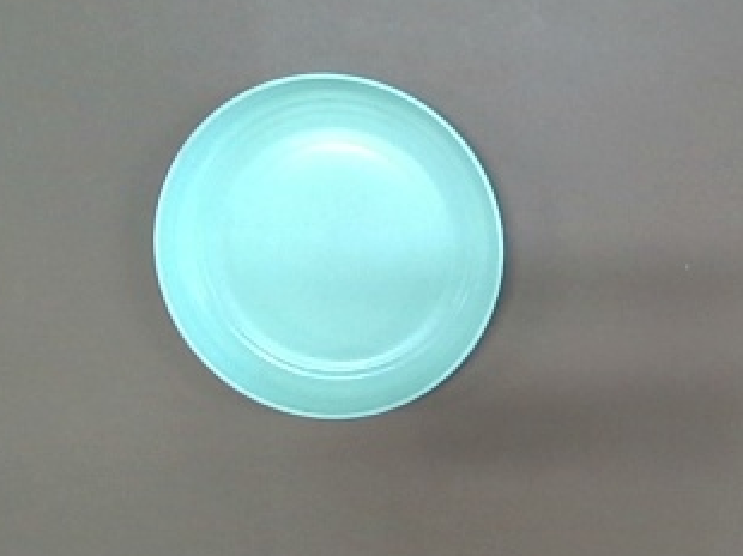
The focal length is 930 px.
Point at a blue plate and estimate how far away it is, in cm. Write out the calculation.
Position in the image: (329, 226)
Edges: (154, 246), (502, 246)
Size in pixels = 502 - 154 = 348 px
Actual size ≈ 19.7 cm
Depth = focal length * actual size / size in pixels = 930 * 19.7 / 348 = 52.6 cm
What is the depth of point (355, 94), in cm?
52.3
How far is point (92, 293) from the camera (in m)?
0.558
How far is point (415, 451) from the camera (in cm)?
57.2
